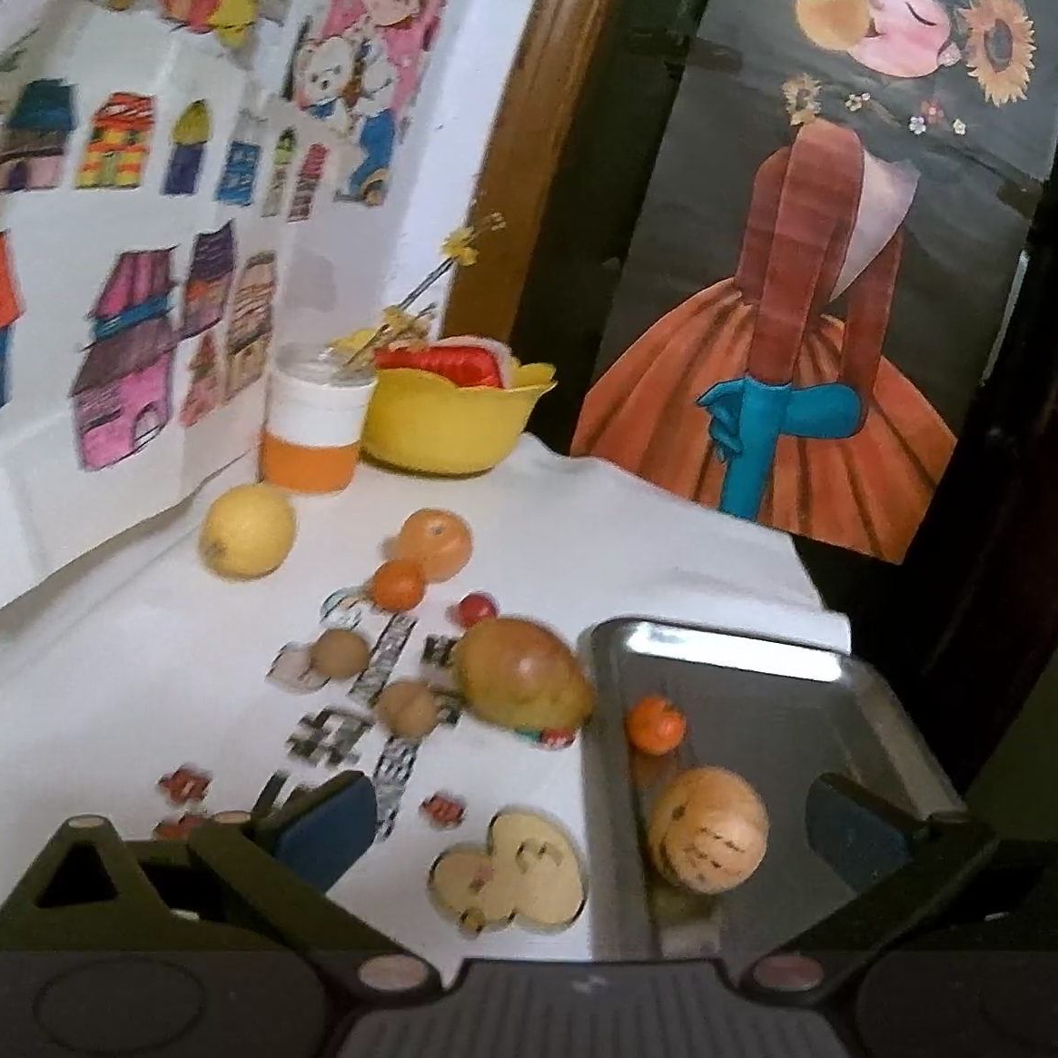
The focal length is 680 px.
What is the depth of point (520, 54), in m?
0.532
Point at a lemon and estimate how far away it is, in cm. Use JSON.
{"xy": [249, 531], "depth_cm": 34.5}
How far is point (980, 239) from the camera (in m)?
0.800
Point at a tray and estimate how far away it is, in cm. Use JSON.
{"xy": [778, 712], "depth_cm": 40.0}
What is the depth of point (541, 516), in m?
0.574
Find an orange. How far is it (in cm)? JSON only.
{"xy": [395, 588], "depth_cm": 37.6}
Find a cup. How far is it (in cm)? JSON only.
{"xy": [314, 400], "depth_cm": 44.2}
